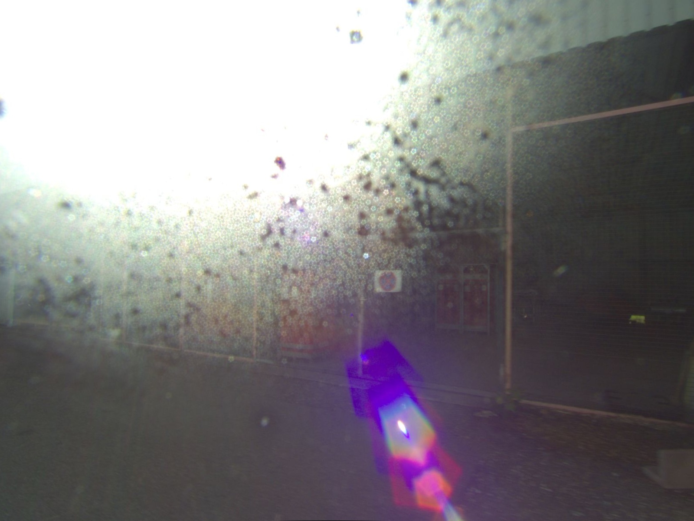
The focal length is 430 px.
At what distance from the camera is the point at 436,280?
1229 cm

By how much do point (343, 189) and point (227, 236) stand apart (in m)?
6.77

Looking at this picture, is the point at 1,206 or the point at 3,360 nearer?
the point at 3,360

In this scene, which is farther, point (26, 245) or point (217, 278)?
point (26, 245)

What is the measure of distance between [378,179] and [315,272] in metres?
8.23

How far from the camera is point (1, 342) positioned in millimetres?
9527

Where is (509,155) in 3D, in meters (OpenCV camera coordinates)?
(1.95, -1.22, 5.26)

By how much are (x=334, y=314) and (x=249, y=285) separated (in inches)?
65.9

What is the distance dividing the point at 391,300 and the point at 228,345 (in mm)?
4277

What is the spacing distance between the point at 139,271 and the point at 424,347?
21.1 ft

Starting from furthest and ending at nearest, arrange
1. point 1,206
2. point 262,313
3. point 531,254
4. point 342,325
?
point 1,206
point 531,254
point 342,325
point 262,313

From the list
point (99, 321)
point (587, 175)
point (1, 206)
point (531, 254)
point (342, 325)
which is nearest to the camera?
point (342, 325)

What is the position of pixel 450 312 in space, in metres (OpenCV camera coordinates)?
(2.91, 1.43, 12.13)

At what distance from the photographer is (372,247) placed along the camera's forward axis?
970 cm

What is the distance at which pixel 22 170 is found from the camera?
11.7 meters

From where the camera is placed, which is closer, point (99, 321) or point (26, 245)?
point (99, 321)

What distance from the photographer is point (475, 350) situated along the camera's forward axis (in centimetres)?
909

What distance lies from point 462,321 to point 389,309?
275 centimetres

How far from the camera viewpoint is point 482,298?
11.8m

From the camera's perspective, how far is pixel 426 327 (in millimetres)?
13432

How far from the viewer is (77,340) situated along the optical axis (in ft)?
31.1

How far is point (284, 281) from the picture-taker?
7.49 meters

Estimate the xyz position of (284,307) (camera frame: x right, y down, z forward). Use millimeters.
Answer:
(-1115, 797, 7465)
